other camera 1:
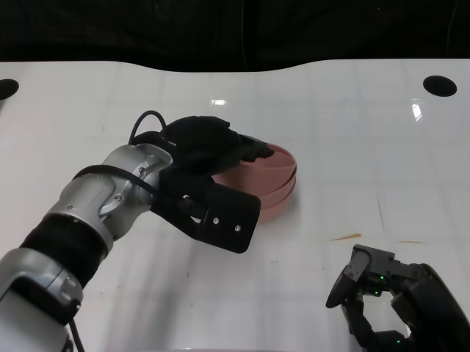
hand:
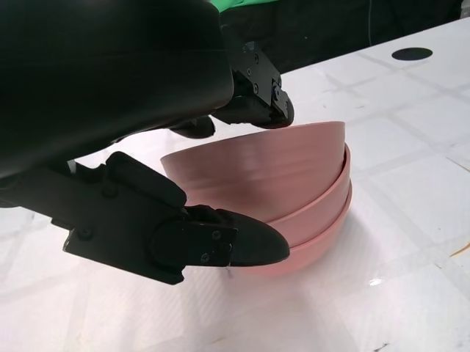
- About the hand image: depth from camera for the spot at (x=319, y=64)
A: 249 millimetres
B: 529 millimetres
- B
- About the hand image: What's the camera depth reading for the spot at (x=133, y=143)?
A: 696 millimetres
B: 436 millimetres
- B
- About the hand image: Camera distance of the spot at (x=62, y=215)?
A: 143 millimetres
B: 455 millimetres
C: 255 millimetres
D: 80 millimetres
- D
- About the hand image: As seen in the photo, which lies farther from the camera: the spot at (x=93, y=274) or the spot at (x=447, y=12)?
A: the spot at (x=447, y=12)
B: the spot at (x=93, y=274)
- A
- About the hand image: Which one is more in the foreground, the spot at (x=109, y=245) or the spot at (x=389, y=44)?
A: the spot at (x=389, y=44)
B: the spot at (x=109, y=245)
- B
